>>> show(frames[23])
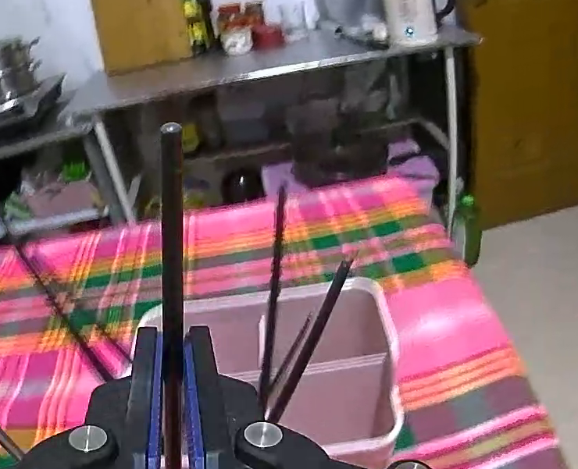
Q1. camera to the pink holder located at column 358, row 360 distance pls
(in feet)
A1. 0.9 ft.

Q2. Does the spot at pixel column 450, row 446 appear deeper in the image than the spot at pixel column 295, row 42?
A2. No.

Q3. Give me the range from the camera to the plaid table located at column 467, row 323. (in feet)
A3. 1.4 ft.

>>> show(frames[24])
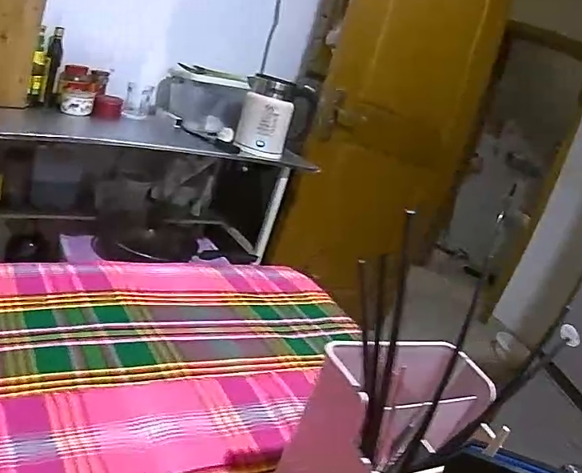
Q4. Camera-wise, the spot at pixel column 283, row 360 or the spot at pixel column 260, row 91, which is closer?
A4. The spot at pixel column 283, row 360.

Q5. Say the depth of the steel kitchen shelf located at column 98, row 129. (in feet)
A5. 4.1 ft.

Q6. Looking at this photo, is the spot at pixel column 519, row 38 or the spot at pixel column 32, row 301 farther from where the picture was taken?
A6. The spot at pixel column 519, row 38.

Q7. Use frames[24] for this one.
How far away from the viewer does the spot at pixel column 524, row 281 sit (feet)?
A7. 9.8 ft.

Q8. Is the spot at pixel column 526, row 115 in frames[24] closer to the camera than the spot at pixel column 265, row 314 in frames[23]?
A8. No.

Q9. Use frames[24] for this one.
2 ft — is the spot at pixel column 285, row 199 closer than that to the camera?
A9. No.

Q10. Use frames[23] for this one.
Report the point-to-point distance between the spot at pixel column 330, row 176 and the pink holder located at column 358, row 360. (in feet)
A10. 3.9 ft.

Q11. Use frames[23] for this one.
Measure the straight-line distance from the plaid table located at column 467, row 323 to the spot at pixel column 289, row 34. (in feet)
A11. 4.4 ft.

